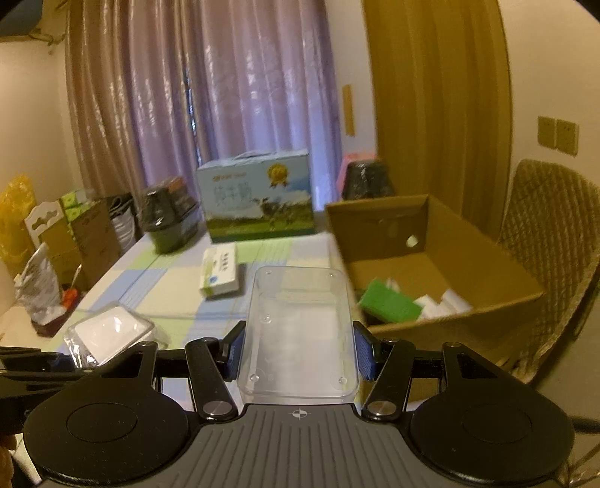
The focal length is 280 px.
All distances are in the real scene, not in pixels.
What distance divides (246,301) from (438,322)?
1.149ft

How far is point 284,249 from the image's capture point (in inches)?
25.54

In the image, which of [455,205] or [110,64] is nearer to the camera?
[455,205]

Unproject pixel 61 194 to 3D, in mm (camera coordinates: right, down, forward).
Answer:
(-1698, -472, 1430)

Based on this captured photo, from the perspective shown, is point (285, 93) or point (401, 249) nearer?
point (401, 249)

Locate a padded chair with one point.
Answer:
[551,240]

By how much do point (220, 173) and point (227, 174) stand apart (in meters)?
0.016

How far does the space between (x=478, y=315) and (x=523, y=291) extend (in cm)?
10.5

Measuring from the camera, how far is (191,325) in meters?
0.447

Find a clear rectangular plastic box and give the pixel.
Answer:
(300,330)

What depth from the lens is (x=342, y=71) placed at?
1.020 metres

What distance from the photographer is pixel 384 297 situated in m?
0.247

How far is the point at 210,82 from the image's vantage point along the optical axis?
1.297 meters

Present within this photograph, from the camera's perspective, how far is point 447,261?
0.458 m

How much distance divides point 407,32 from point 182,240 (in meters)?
0.870

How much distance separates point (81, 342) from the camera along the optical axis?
0.167 m

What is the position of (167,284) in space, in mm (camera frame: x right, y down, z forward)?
(-289, 52, 567)

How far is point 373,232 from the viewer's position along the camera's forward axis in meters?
0.529

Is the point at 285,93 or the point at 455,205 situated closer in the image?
the point at 455,205

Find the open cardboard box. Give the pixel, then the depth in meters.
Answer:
(442, 262), 0.481 meters
